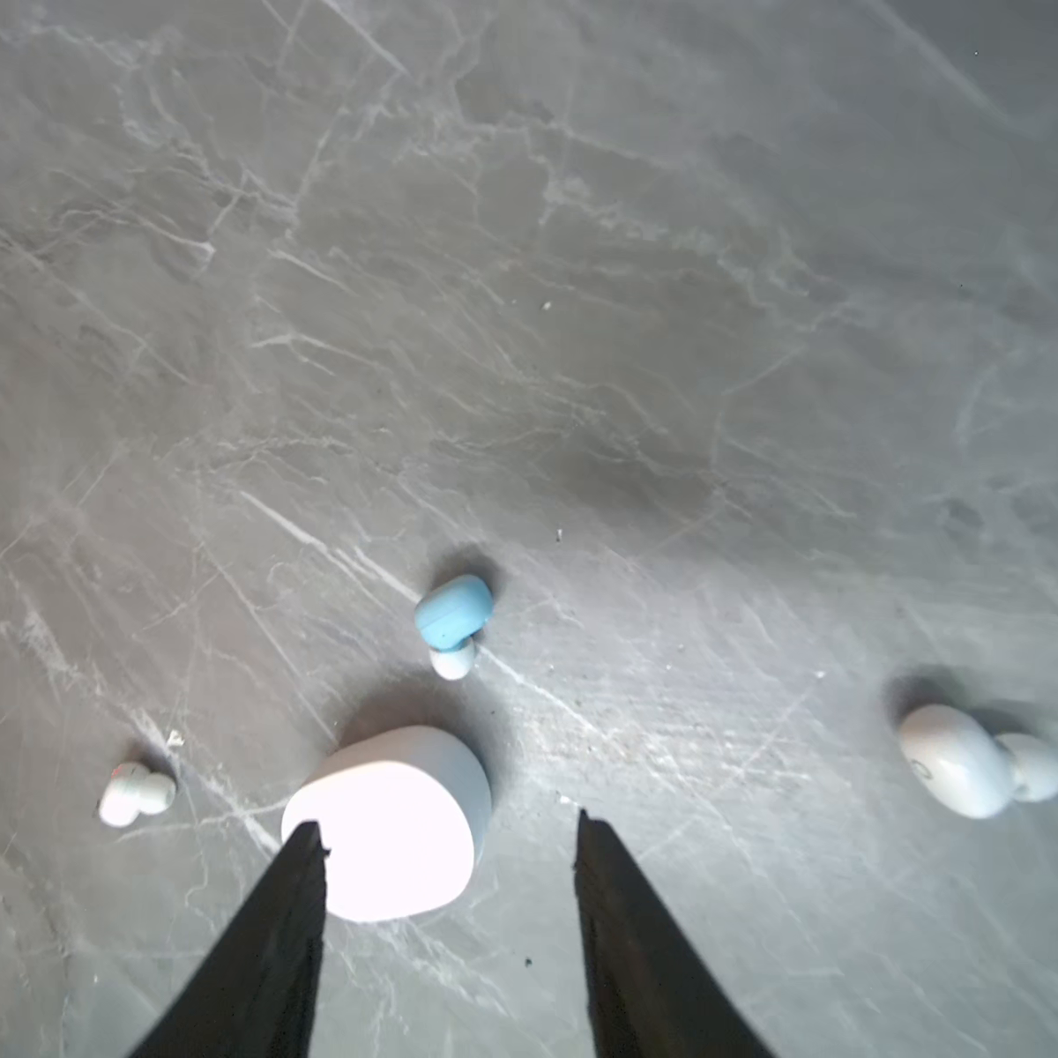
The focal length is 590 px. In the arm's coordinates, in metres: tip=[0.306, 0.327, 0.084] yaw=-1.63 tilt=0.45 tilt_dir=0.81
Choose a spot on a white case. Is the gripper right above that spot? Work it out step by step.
White case: pixel (402, 804)
Going straight down, the gripper lands at: (546, 674)
Offset right in the picture ~ -0.030 m
Offset up in the picture ~ -0.028 m
Picture right, in the arm's axes = (cos(yaw), sin(yaw)) = (cos(-1.63), sin(-1.63)) = (-0.059, -0.998)
Picture up, in the arm's axes = (-sin(yaw), cos(yaw)) = (0.998, -0.059)
Move = offset right * picture right + offset up * picture up = -0.030 * (-0.059, -0.998) + (-0.028) * (0.998, -0.059) = (-0.026, 0.032) m
New position = tip + move = (0.306, 0.327) + (-0.026, 0.032) = (0.280, 0.359) m
Distance to move = sqrt((-0.026)**2 + 0.032**2) = 0.041 m
Lined up (within 0.02 m)? 0.041 >= 0.02, so no
